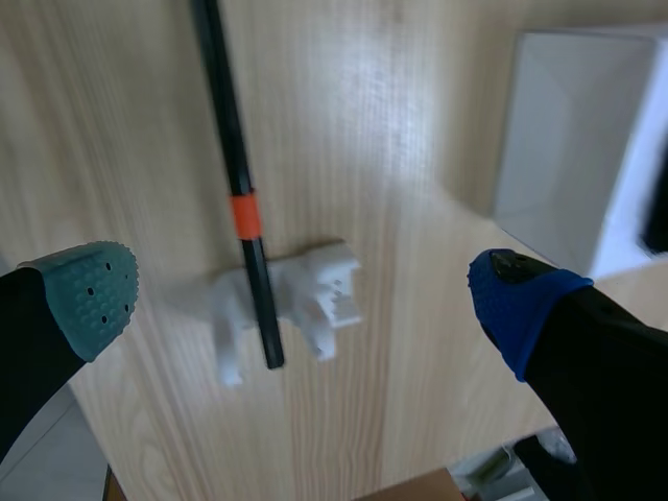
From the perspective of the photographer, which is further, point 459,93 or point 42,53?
point 459,93

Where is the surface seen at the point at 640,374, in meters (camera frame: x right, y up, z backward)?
(0.046, -0.019, -0.062)

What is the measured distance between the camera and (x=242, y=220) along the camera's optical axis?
0.598ft

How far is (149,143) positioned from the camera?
18.3 cm

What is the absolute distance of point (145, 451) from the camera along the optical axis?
276 mm

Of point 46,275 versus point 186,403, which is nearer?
point 46,275

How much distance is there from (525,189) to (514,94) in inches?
2.13

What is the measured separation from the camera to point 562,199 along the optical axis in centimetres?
21.2

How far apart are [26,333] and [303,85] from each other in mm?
154

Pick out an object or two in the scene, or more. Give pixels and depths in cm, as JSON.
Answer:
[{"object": "small white stand", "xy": [304, 303], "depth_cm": 21.3}, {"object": "rod", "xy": [235, 177], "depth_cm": 17.5}]

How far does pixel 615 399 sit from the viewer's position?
6.7 centimetres

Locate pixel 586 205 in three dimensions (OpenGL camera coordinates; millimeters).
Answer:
(120, 21, -198)

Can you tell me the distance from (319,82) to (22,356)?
16.2 centimetres

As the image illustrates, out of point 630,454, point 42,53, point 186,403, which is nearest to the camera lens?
point 630,454

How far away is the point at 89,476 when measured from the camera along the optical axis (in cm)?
117.5

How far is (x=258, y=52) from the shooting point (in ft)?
0.587

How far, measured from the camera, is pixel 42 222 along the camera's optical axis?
0.182 m
